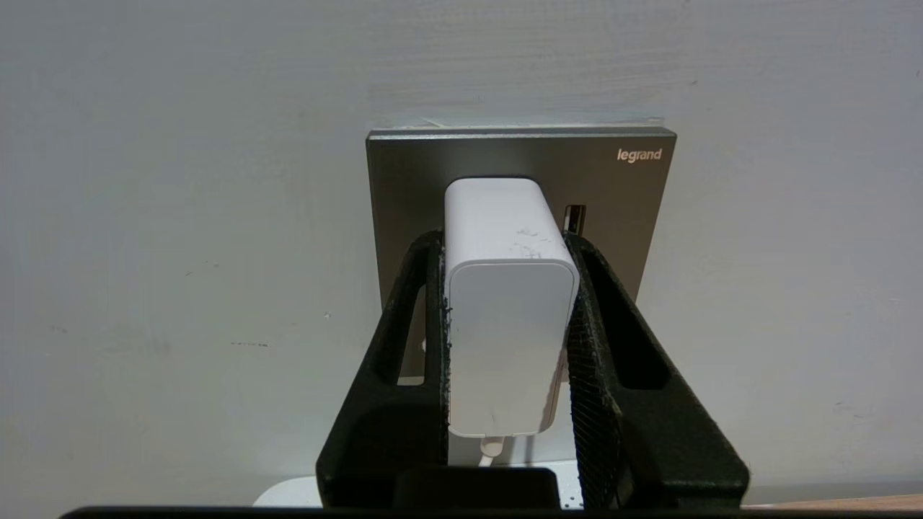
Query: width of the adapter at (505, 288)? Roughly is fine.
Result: 3 cm
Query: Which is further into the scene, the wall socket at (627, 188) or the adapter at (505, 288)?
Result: the wall socket
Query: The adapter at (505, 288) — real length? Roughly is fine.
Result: 7 cm
